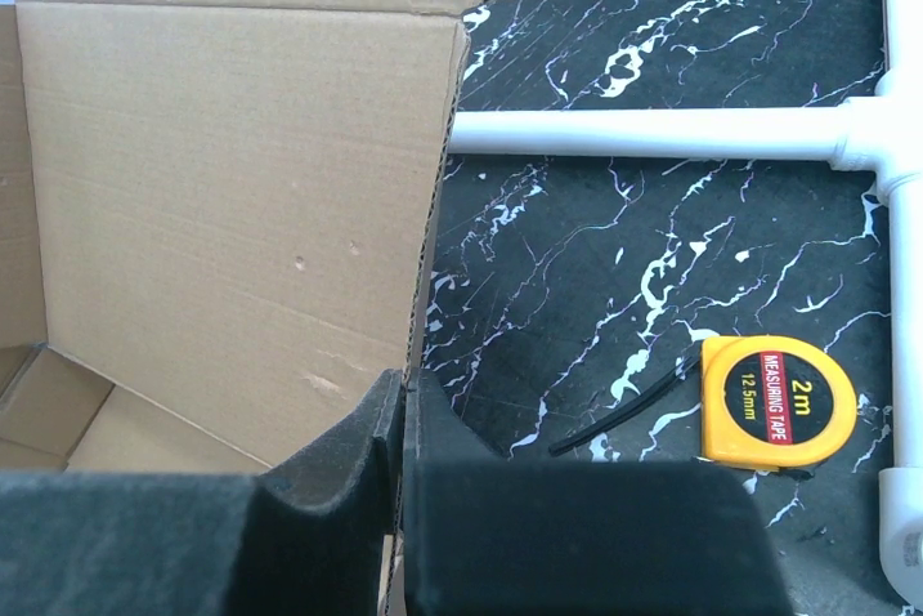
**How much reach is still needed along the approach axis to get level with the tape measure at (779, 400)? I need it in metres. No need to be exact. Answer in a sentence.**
Looking down the gripper's axis, the fingertips are behind the tape measure at (779, 400) by 0.04 metres.

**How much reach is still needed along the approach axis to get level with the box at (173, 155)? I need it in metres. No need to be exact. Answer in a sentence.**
Looking down the gripper's axis, the fingertips are behind the box at (173, 155) by 0.11 metres.

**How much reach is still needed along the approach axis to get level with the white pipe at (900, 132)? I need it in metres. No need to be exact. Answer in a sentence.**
Looking down the gripper's axis, the fingertips are behind the white pipe at (900, 132) by 0.14 metres.

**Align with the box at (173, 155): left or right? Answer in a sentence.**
In this image, the box at (173, 155) sits on the gripper's left.

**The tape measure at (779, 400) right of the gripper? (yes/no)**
yes

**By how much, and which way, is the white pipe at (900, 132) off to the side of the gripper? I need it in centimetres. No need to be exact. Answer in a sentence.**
The left/right gap between the gripper fingers and the white pipe at (900, 132) measures 22 centimetres to the right.

